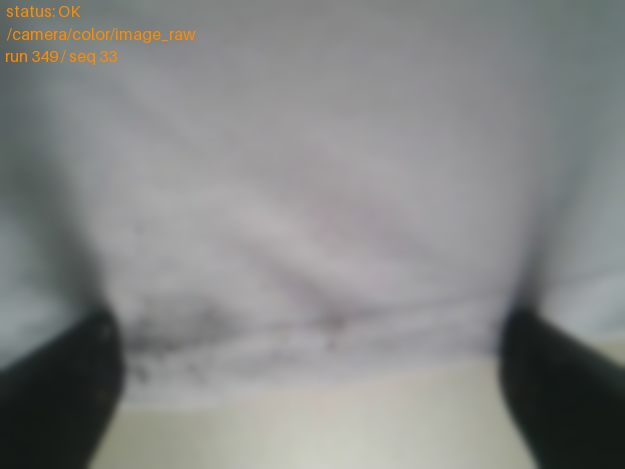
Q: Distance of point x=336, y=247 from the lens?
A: 111 mm
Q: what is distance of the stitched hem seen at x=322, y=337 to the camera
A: 121 mm
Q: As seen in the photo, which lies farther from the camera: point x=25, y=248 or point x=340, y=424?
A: point x=340, y=424
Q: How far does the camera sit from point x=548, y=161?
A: 102 mm
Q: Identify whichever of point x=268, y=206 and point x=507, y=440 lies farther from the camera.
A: point x=507, y=440
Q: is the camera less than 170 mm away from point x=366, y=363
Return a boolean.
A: true
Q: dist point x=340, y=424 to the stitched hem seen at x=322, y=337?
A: 33 mm
